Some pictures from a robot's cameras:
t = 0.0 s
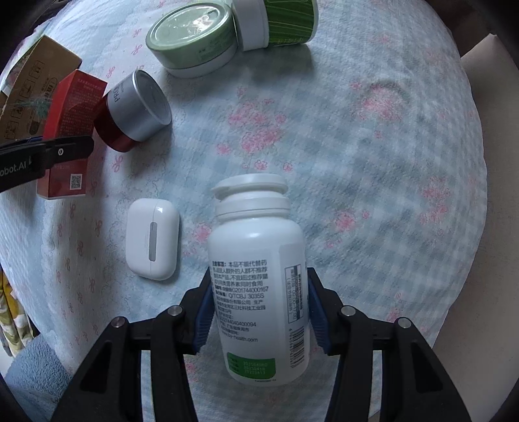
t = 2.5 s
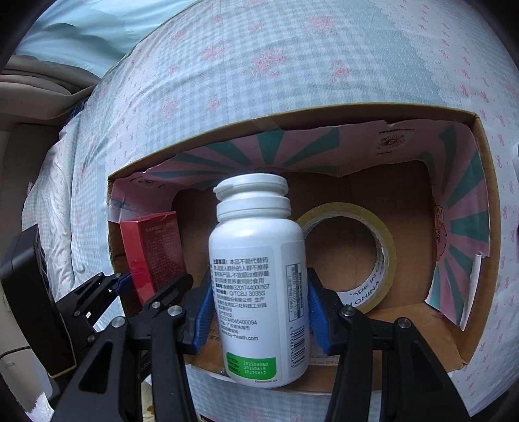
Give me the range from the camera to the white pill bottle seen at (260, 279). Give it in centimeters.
8.2 cm.
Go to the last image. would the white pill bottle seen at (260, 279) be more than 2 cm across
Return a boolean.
True
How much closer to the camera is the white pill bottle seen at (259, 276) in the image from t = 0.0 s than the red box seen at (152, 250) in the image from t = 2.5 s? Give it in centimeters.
6.2 cm.
